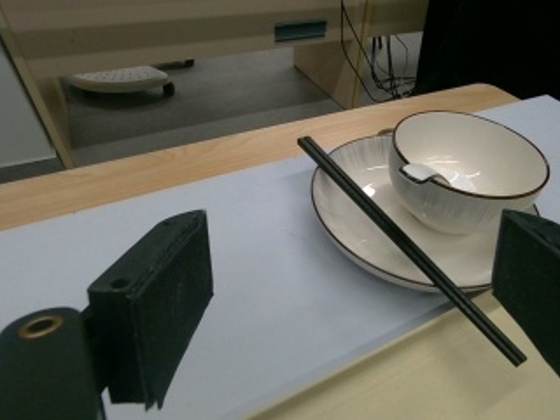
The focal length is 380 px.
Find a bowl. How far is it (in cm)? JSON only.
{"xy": [469, 170], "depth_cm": 31.9}
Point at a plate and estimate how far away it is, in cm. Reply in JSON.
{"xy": [461, 252], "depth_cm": 29.0}
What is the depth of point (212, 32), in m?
1.23
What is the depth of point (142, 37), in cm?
114.0
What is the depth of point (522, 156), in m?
0.29
